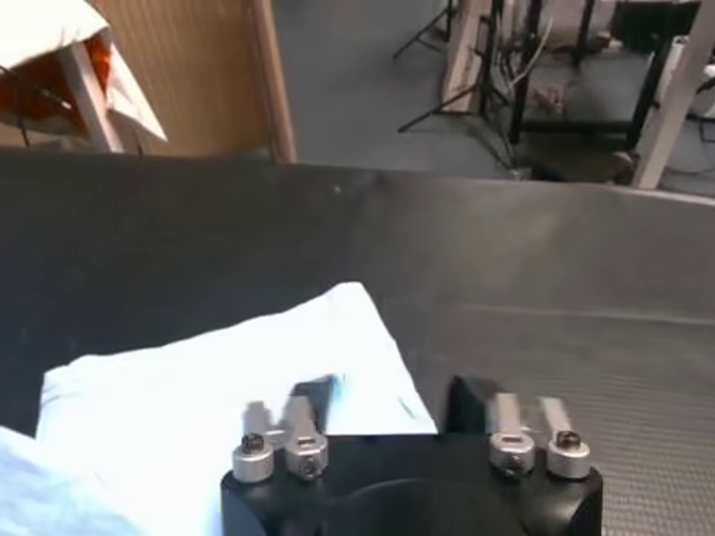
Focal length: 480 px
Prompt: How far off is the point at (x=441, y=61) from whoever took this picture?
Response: 300.8 centimetres

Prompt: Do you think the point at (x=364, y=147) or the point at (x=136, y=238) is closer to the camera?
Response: the point at (x=136, y=238)

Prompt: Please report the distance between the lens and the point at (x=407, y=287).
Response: 27.8 centimetres

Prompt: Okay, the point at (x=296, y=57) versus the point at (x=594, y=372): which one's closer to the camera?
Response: the point at (x=594, y=372)

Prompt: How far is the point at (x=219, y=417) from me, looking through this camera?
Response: 23.8 centimetres

